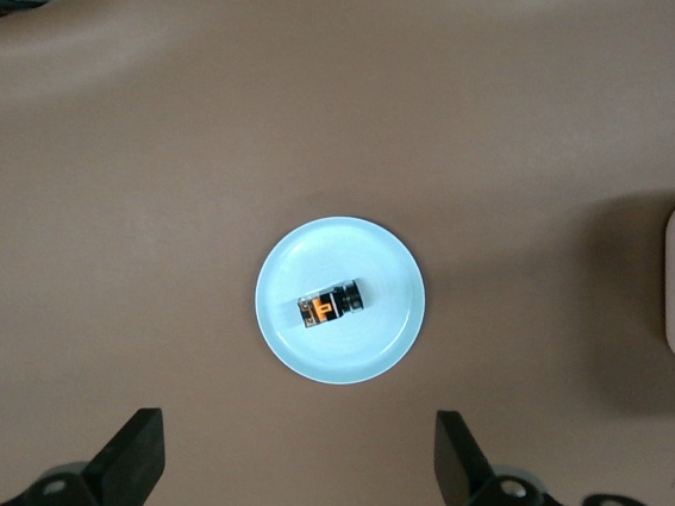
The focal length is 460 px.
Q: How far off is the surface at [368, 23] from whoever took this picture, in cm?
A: 49 centimeters
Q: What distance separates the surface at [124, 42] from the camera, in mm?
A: 494 millimeters
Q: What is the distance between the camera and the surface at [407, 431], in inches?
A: 21 inches
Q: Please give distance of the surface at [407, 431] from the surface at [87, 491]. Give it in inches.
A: 19 inches
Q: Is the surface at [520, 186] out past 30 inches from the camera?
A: No
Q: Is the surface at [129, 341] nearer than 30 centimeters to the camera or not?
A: No
